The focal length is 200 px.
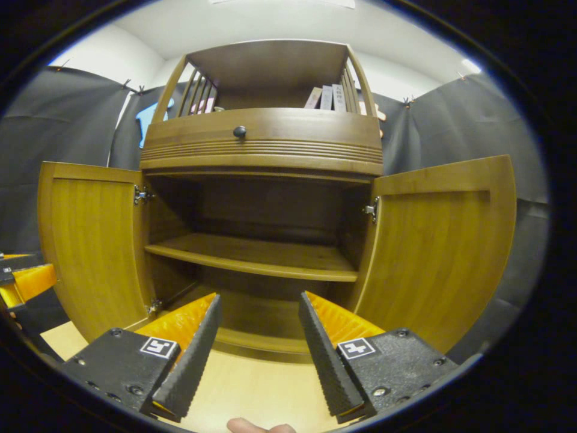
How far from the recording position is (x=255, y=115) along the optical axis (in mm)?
348

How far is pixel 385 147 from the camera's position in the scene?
38.33 inches

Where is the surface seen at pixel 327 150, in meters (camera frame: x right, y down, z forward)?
(0.076, -0.141, 0.340)

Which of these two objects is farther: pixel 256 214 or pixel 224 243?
pixel 256 214

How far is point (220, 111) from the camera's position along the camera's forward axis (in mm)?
351

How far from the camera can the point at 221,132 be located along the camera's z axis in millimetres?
348

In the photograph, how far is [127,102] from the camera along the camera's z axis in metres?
0.604

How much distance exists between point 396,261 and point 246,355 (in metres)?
0.563

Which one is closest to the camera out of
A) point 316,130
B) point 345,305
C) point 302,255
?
point 316,130

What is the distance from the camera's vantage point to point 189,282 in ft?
2.136

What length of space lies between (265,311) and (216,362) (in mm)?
294

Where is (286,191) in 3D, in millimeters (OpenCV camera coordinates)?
(-6, -99, 674)

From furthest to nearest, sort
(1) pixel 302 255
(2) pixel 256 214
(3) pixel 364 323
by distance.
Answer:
1. (2) pixel 256 214
2. (1) pixel 302 255
3. (3) pixel 364 323

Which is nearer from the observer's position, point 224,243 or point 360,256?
point 360,256

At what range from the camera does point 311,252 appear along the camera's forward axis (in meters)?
0.551

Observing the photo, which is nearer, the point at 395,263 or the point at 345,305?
the point at 395,263

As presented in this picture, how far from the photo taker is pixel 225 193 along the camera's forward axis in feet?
2.198

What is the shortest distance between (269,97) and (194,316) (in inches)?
38.35

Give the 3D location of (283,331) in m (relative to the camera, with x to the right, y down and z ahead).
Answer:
(0.000, 0.430, 0.538)

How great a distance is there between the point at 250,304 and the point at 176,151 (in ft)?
2.177

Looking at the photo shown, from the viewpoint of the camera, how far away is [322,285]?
0.727 metres

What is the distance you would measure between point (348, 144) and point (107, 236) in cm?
53.9

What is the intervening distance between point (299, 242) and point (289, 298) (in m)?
0.290
